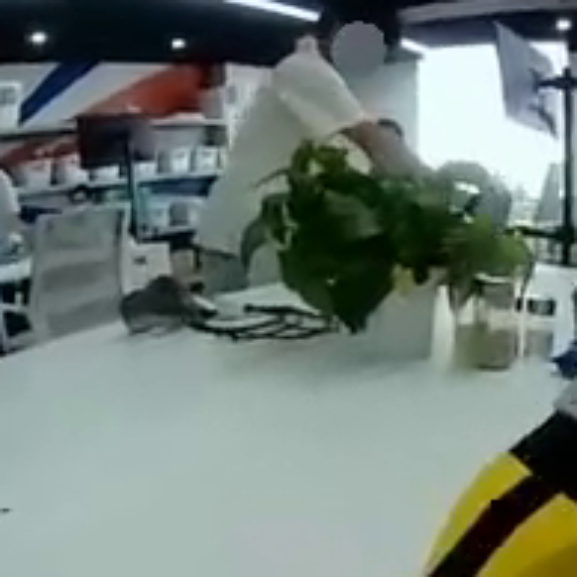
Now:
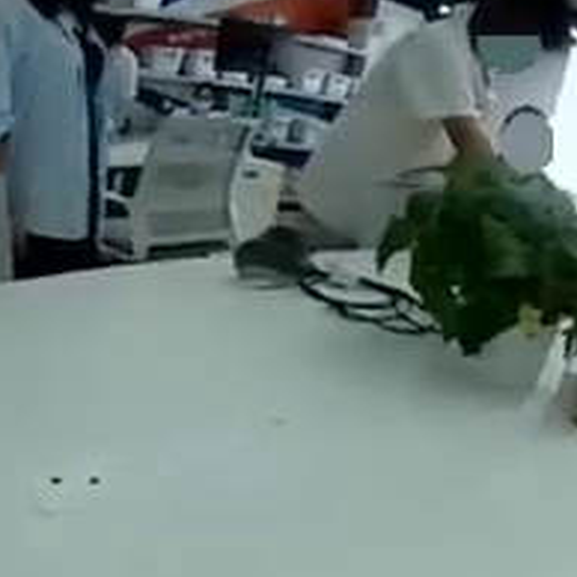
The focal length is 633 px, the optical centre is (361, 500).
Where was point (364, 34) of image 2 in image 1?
[218, 103]
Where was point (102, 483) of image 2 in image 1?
[13, 515]
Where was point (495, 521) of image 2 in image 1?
[405, 459]
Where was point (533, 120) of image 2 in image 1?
[390, 133]
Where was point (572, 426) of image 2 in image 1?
[474, 371]
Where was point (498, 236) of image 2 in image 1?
[343, 206]
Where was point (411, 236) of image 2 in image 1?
[266, 234]
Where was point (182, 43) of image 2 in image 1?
[49, 153]
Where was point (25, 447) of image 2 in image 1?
out of view
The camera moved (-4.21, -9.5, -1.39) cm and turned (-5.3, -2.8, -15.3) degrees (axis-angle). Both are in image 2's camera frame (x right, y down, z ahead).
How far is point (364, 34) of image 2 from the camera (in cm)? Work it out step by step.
Same point in image 1: (218, 103)
Lens distortion: too large to triangulate
Depth by eye ≈ 489.0 cm
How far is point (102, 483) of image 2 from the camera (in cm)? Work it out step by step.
Same point in image 1: (13, 515)
Lens distortion: too large to triangulate
Depth by eye ≈ 51.3 cm
